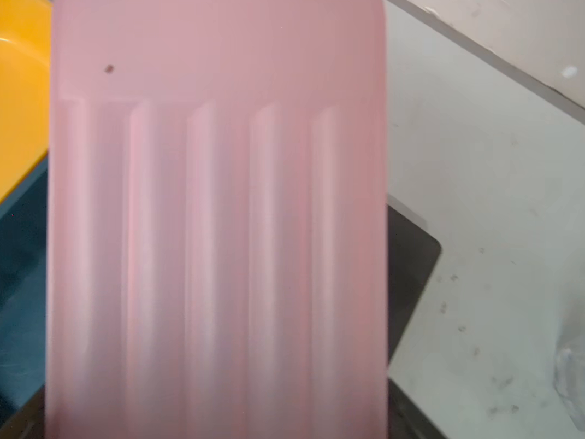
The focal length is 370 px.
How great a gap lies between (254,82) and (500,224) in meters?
0.32

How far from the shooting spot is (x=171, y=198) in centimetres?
7.0

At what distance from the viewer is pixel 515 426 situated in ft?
0.99

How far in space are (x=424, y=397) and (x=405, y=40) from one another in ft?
0.94

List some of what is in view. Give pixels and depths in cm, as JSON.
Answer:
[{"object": "ribbed case", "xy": [216, 203], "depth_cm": 7.2}]

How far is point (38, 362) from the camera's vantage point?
0.21m

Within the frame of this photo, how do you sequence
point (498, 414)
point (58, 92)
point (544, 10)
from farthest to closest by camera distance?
point (544, 10) → point (498, 414) → point (58, 92)

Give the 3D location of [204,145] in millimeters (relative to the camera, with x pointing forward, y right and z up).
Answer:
(71, -18, 14)

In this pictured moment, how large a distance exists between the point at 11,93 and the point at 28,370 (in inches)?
7.59

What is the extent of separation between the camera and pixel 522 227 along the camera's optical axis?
34.9cm

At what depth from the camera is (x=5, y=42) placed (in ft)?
0.82

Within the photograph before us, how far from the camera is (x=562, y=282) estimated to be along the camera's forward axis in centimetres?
34.5

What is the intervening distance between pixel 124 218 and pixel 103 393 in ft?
0.10

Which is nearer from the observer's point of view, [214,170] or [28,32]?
[214,170]

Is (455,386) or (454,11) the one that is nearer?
(455,386)

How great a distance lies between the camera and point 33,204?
19.0cm

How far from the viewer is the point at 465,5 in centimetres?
40.8

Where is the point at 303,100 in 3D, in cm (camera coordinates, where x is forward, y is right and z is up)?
(7.5, 0.2, 2.3)
